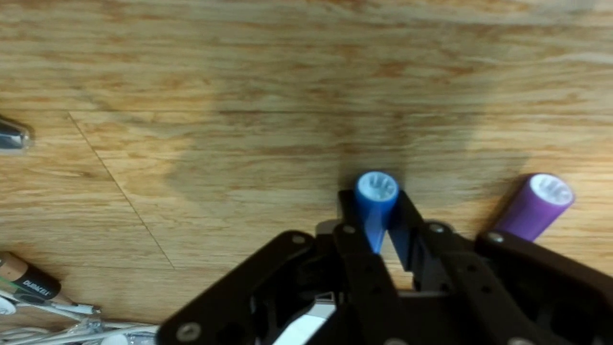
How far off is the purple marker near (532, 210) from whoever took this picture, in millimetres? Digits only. 149
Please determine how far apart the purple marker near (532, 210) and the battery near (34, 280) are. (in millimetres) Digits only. 310
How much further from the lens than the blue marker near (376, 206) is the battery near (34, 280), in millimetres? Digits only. 100
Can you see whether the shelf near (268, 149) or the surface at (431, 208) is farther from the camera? surface at (431, 208)
